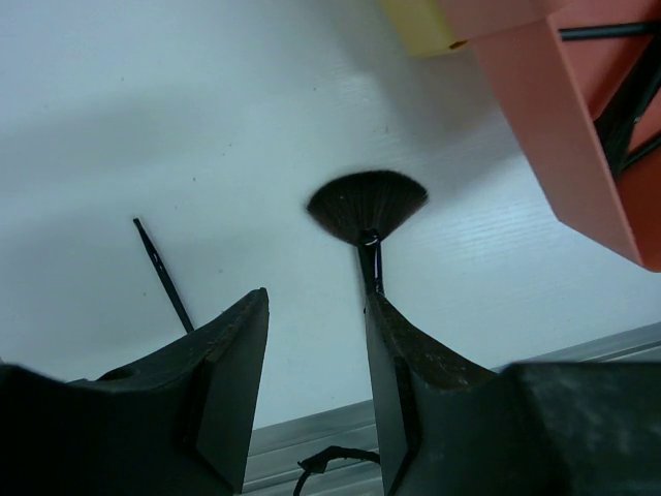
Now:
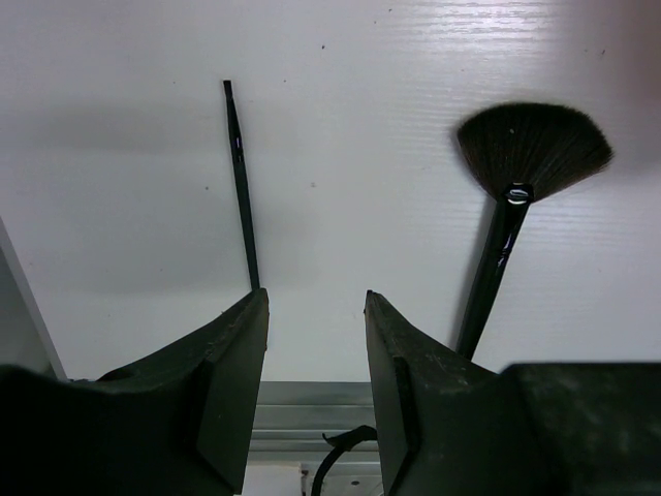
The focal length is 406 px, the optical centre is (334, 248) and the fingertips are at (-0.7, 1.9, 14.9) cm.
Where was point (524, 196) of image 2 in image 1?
[373, 238]
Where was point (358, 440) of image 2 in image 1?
[328, 459]
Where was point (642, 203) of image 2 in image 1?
[469, 216]
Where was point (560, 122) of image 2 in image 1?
[372, 181]
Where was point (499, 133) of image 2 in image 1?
[334, 201]
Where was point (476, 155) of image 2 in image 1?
[325, 218]
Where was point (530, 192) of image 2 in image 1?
[377, 234]
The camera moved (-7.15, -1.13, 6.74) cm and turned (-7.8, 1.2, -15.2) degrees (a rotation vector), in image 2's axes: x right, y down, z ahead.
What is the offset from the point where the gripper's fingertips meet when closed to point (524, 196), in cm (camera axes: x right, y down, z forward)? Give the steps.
In image 1: (373, 238)
Lens distortion: small
Without the rotation = (373, 238) rotated by (7.8, -1.2, 15.2) degrees = (374, 193)
Disparity in x = 374 - 524 = -150 px
Pixels from centre = 374 - 334 = 40 px
Depth = (focal length * move right - pixels from centre * move ahead) / disparity = (406 * (-7.15) - 40 * 6.74) / (-150) = (-2902.9 - 269.6) / (-150) = -3172.5 / (-150) = 21.1 cm
Right of the camera = (x - centre x) * depth / focal length = (524 - 334) * 21.1 / 406 = 9.9 cm
Down from the camera = (y - centre y) * depth / focal length = (196 - 248) * 21.1 / 406 = -2.7 cm
From the fingertips = (right, down, depth) - fingertips = (9.9, -2.7, 21.1) - (-0.7, 1.9, 14.9) = (10.6, -4.6, 6.2) cm
Is that point where the fingertips would close? no
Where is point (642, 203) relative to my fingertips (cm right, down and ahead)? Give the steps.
In image 1: (469, 216)
Lens distortion: small
Without the rotation = (469, 216) rotated by (7.8, -1.2, 15.2) degrees = (473, 197)
Disparity in x = 473 - 642 = -169 px
Pixels from centre = 473 - 334 = 139 px
Depth = (focal length * move right - pixels from centre * move ahead) / disparity = (406 * (-7.15) - 139 * 6.74) / (-169) = (-2902.9 - 936.86) / (-169) = -3839.76 / (-169) = 22.7 cm
Right of the camera ~ 17.5 cm
Down from the camera ~ -2.6 cm
From the fingertips = (right, down, depth) - fingertips = (17.5, -2.6, 22.7) - (-0.7, 1.9, 14.9) = (18.2, -4.5, 7.8) cm
Is that point where the fingertips would close? no
